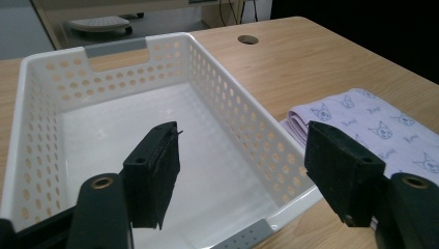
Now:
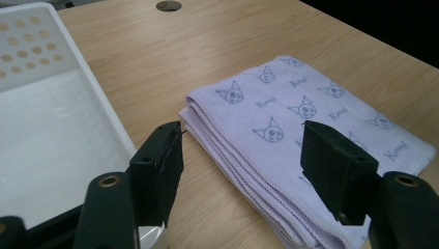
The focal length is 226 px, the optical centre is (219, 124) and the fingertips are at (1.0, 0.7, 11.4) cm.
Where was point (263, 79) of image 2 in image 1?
[345, 104]
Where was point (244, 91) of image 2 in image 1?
[331, 112]
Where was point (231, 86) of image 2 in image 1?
[321, 107]
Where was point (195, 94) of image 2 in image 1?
[296, 110]
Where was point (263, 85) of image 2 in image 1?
[345, 109]
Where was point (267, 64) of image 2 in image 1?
[346, 94]
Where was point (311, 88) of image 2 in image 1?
[385, 116]
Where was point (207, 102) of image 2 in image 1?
[306, 116]
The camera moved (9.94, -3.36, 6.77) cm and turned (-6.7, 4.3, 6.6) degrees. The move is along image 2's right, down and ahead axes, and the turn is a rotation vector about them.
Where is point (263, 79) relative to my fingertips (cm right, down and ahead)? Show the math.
Same point in image 1: (345, 104)
Lens distortion: small
Corrected for the turn = (345, 104) rotated by (6.7, -4.3, -6.6) degrees = (321, 65)
Shift in x = 321 − 263 = 58 px
Pixels from centre = 321 − 219 = 102 px
Depth = (focal length × move right − pixels from centre × move ahead) / shift = (226 × 9.94 − 102 × 6.77) / 58 = (2246.44 − 690.54) / 58 = 1555.9 / 58 = 26.8 cm
Right of the camera = (x − centre x) × depth / focal length = (263 − 219) × 26.8 / 226 = 5.2 cm
Down from the camera = (y − centre y) × depth / focal length = (79 − 124) × 26.8 / 226 = -5.3 cm
From the fingertips = (right, down, depth) − fingertips = (5.2, -5.3, 26.8) − (1.0, 0.7, 11.4) = (4.2, -6.0, 15.4) cm
Between the fingers? no
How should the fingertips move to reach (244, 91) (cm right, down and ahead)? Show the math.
Same point in image 1: (331, 112)
Lens distortion: small
Corrected for the turn = (331, 112) rotated by (6.7, -4.3, -6.6) degrees = (309, 74)
Shift in x = 309 − 244 = 65 px
Pixels from centre = 309 − 219 = 90 px
Depth = (focal length × move right − pixels from centre × move ahead) / shift = (226 × 9.94 − 90 × 6.77) / 65 = (2246.44 − 609.3) / 65 = 1637.14 / 65 = 25.2 cm
Right of the camera = (x − centre x) × depth / focal length = (244 − 219) × 25.2 / 226 = 2.8 cm
Down from the camera = (y − centre y) × depth / focal length = (91 − 124) × 25.2 / 226 = -3.7 cm
From the fingertips = (right, down, depth) − fingertips = (2.8, -3.7, 25.2) − (1.0, 0.7, 11.4) = (1.8, -4.4, 13.8) cm
Between the fingers? no
